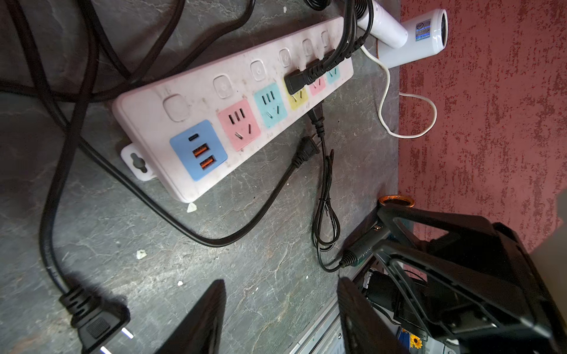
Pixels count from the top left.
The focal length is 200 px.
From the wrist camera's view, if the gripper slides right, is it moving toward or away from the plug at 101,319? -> Away from.
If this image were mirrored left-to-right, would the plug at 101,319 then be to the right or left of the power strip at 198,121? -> Right.
